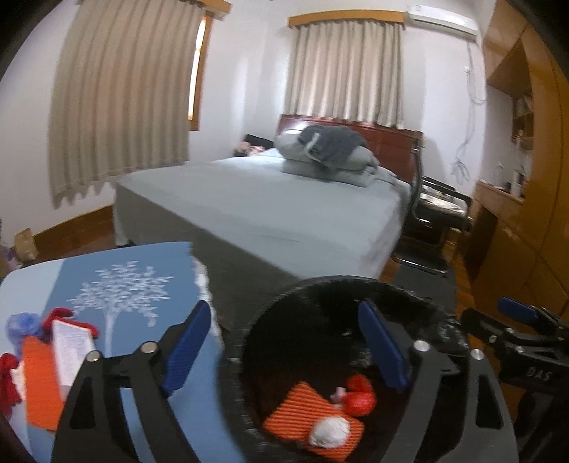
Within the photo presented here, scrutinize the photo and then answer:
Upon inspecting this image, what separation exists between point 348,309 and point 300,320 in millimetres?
95

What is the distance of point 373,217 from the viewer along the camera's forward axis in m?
0.862

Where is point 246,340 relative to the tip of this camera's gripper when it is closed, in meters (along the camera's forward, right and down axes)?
(0.104, -0.044, 0.079)

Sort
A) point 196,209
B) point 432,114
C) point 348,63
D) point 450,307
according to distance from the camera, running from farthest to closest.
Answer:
point 348,63 > point 432,114 > point 450,307 > point 196,209

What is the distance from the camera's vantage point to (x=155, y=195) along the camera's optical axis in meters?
0.944

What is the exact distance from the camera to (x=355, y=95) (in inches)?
75.93

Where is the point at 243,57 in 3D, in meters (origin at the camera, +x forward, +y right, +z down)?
(2.154, -0.568, -2.538)

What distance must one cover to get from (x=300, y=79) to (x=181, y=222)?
2.485 metres

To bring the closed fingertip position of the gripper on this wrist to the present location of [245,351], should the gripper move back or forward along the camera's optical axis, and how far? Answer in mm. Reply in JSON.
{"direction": "forward", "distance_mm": 96}

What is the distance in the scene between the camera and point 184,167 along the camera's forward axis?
1.520 metres

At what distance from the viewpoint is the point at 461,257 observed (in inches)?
64.31

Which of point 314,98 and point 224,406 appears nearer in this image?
point 224,406

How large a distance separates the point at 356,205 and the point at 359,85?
1.856m

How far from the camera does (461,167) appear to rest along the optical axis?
1601mm

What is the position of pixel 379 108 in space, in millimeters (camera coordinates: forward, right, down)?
(1841, 1020, -1437)

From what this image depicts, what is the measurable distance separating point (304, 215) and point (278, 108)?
247.5cm

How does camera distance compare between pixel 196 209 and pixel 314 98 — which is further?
pixel 314 98

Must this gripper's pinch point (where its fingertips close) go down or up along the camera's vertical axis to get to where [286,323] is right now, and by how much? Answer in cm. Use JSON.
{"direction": "down", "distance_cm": 8.3}

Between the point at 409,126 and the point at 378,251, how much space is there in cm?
183.3

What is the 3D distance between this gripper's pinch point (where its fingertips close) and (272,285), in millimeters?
444

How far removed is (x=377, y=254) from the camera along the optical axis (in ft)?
2.723

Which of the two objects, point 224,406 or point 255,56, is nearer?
point 224,406

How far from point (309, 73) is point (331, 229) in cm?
247.6

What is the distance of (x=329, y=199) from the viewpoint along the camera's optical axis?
1025mm

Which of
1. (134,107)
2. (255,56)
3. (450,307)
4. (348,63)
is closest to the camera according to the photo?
(450,307)

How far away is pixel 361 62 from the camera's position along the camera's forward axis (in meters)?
1.695

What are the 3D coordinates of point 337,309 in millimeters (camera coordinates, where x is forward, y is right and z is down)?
(351, 90, 112)
